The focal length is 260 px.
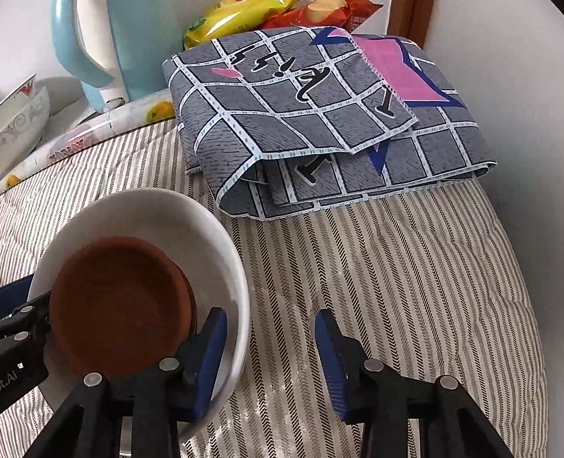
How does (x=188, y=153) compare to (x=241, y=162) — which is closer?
(x=241, y=162)

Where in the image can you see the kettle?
[113, 25]

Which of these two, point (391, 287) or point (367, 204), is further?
point (367, 204)

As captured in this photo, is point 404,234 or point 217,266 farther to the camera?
point 404,234

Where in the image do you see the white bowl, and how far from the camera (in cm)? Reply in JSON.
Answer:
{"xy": [164, 215], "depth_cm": 11.7}

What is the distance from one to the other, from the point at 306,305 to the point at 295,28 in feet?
0.760

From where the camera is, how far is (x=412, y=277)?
6.08 inches

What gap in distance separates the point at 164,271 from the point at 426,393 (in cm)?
11.3

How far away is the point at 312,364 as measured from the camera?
0.129 meters

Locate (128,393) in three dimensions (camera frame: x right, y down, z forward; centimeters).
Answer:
(-4.8, 5.1, 5.9)

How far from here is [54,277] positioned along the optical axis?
3.83 inches

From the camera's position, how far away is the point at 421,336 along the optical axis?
13.4 centimetres

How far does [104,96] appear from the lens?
216mm

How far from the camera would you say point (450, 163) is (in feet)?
0.583

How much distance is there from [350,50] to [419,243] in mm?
173

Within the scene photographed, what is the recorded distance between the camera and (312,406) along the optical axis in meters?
0.116

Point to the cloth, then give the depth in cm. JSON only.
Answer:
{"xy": [328, 122], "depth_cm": 18.1}

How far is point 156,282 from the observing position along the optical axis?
4.18 inches

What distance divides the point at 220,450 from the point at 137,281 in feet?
0.337

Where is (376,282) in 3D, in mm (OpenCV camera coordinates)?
(60, 33, 153)

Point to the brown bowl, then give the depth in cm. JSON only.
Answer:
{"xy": [117, 299], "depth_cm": 10.1}
